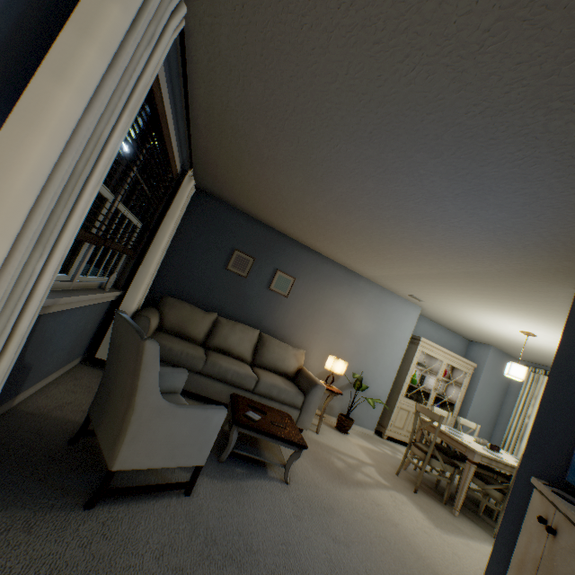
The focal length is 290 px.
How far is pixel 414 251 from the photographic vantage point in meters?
3.14

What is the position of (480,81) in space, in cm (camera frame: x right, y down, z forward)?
(82, -88, 122)

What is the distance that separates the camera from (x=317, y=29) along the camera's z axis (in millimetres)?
1305

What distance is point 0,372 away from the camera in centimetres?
106

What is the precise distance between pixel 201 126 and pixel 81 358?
256 centimetres

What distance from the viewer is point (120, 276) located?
3.12m

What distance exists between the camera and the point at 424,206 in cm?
226

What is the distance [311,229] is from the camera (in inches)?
153

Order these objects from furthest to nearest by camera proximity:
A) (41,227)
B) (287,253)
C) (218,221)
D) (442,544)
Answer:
(287,253) > (218,221) > (442,544) > (41,227)

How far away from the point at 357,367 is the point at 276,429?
2.85 metres

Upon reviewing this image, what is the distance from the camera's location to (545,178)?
1.55 meters

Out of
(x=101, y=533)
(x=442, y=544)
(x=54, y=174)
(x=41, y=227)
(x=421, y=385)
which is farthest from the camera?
(x=421, y=385)

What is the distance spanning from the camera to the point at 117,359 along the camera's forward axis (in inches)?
67.3

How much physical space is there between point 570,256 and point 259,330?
134 inches

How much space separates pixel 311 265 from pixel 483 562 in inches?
150

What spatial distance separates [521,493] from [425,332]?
408cm

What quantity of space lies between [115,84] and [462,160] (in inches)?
68.8

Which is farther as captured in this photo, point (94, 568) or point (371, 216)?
point (371, 216)

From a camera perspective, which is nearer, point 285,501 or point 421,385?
point 285,501

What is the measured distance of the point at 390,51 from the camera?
1264 millimetres

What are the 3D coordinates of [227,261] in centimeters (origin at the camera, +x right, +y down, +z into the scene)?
(-91, -39, 436)

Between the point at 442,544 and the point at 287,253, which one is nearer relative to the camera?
the point at 442,544

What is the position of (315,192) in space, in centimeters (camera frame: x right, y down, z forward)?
(28, -93, 282)
